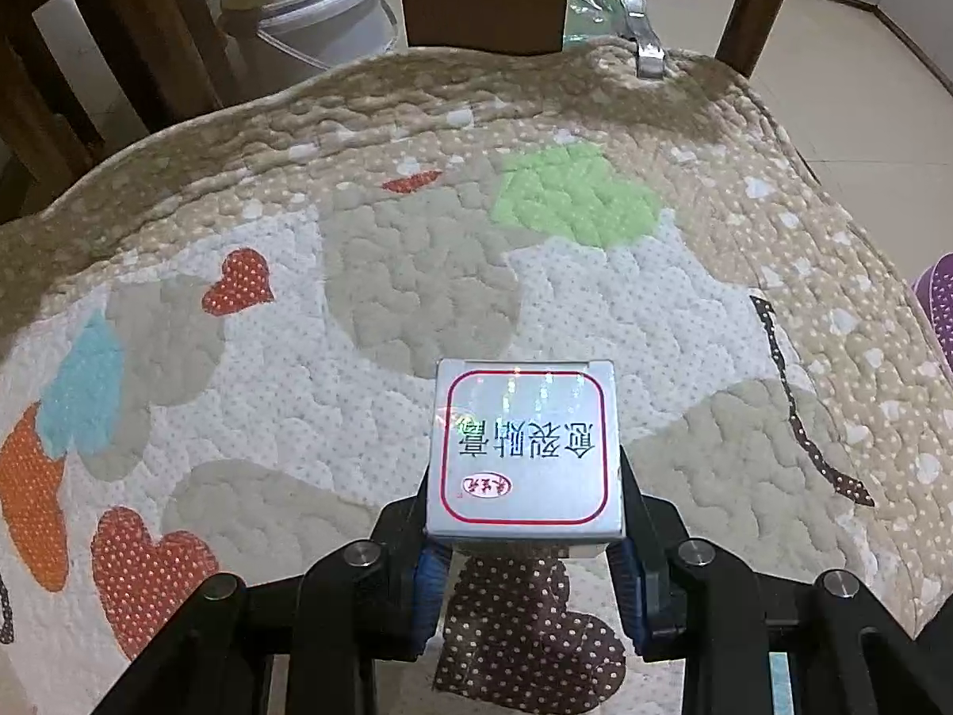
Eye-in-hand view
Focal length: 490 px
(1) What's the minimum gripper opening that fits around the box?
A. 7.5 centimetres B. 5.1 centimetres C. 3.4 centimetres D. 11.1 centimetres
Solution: C
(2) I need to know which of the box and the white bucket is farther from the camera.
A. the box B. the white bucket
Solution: B
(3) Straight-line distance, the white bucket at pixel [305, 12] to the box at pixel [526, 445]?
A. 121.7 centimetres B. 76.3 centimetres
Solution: B
